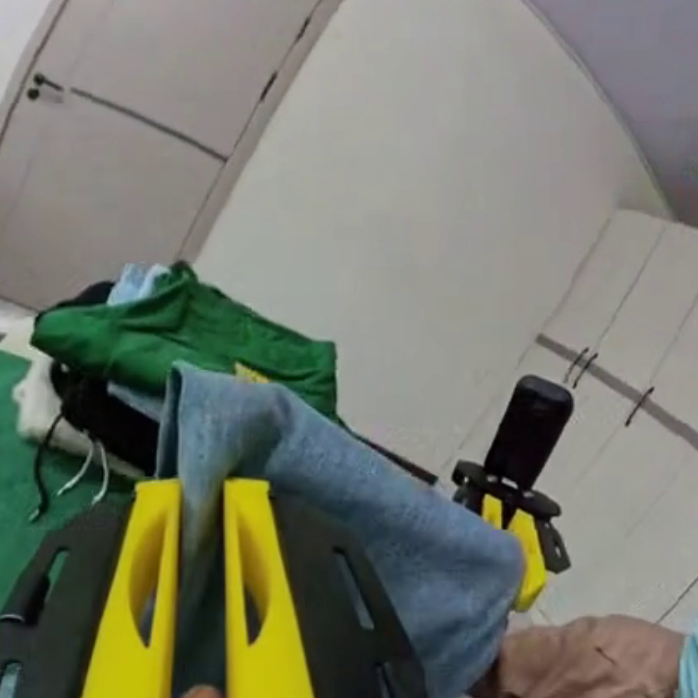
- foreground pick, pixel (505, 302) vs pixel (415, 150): pixel (415, 150)
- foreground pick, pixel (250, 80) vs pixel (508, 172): pixel (250, 80)
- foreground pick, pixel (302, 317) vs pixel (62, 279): pixel (62, 279)
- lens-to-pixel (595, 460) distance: 2.9 m
